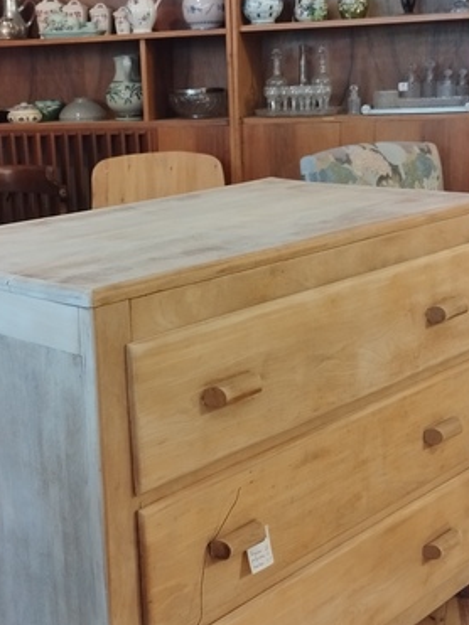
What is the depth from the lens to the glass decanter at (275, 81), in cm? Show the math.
Opposite edges: (278, 47), (271, 114)
Physical size across the line of sight: about 25.9 cm
Size in pixels = sqrt((278 - 271)^2 + (114 - 47)^2) = 67 px
Focal length: about 940 px
Distance from the camera = focal length * physical size / size in pixels = 940 * 25.9 / 67 = 363.4 cm
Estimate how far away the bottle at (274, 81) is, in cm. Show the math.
Opposite edges: (279, 48), (272, 114)
Physical size across the line of sight: about 25.6 cm
Size in pixels = sqrt((279 - 272)^2 + (114 - 48)^2) = 66 px
Distance from the camera = focal length * physical size / size in pixels = 940 * 25.6 / 66 = 364.6 cm
